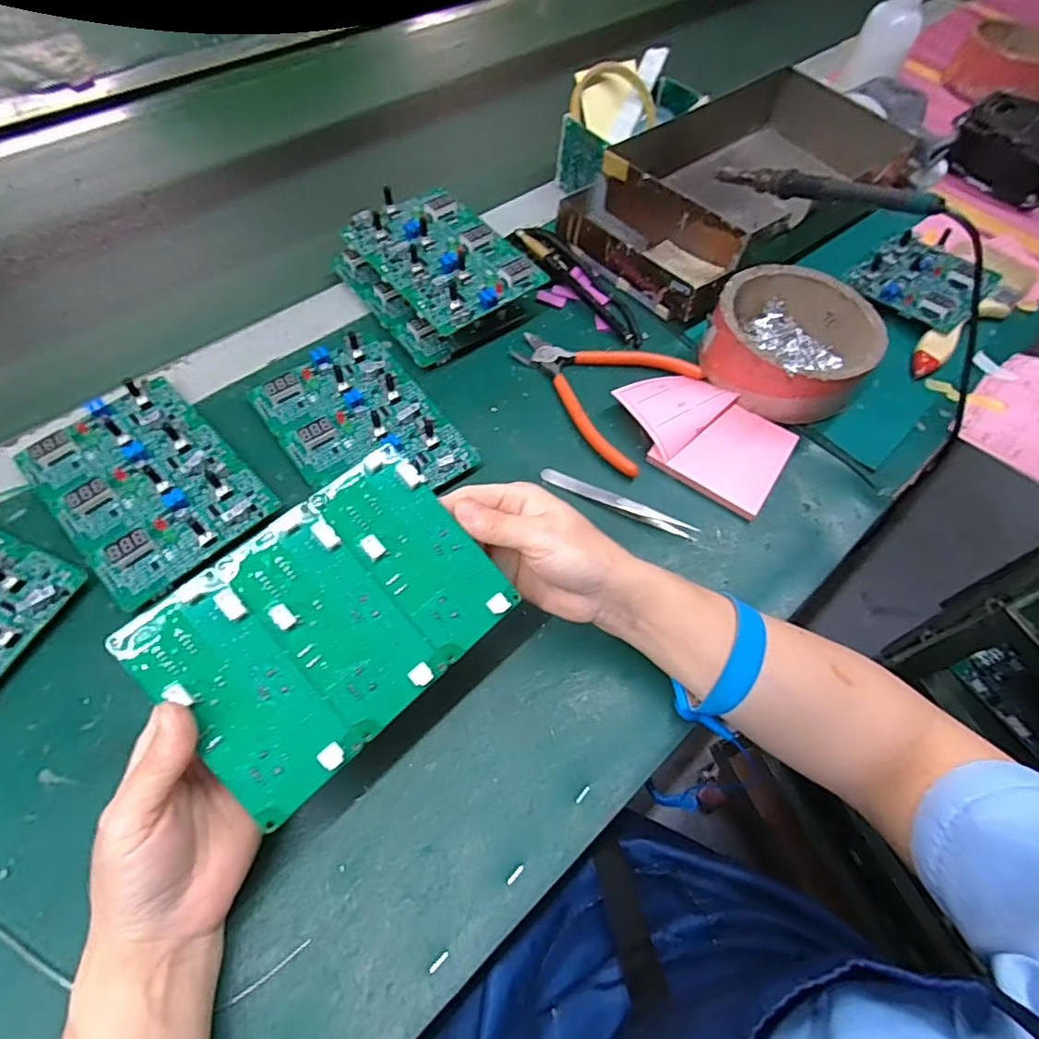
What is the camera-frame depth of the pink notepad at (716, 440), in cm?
42.3
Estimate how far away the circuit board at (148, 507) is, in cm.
37.0
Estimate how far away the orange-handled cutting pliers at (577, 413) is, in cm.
45.1
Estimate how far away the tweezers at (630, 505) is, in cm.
39.6
